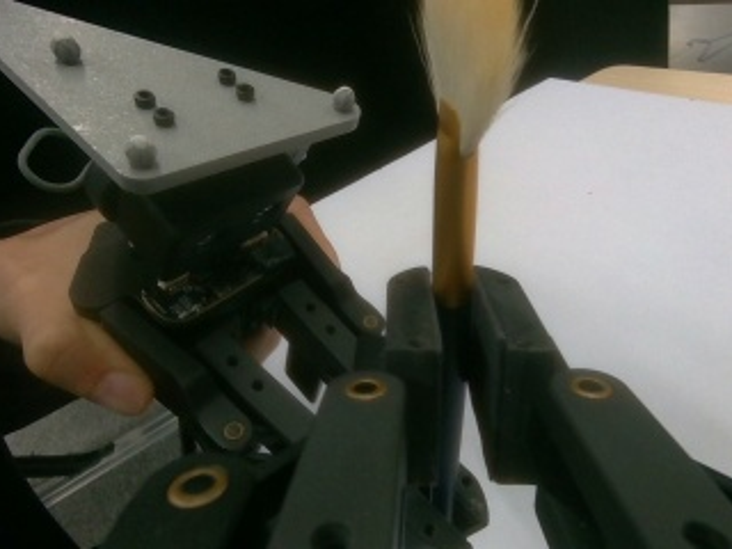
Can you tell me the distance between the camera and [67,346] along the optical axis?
5.57 inches

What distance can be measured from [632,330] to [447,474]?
0.19 meters

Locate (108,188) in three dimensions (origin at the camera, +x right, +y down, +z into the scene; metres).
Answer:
(-0.069, -0.023, 0.139)

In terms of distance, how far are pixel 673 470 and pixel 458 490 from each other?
3.68 inches

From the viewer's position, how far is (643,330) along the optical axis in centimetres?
25.8

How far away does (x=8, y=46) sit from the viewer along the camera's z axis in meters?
0.13

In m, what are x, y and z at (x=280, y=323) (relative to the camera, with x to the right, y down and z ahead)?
(-0.029, 0.017, 0.173)

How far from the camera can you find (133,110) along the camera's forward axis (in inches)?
4.98

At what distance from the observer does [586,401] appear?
0.06m

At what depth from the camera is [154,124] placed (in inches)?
4.94

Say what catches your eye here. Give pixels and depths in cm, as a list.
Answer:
- bristles [472, 58]: 7.8 cm

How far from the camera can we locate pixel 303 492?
0.168 ft

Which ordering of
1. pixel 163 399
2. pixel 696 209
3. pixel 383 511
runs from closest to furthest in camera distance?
pixel 383 511 → pixel 163 399 → pixel 696 209

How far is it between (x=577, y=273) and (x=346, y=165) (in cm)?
64.5

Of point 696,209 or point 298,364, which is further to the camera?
point 696,209

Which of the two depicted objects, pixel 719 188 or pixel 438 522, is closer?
pixel 438 522

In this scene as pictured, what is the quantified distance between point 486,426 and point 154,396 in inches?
4.05

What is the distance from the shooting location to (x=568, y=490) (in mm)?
64
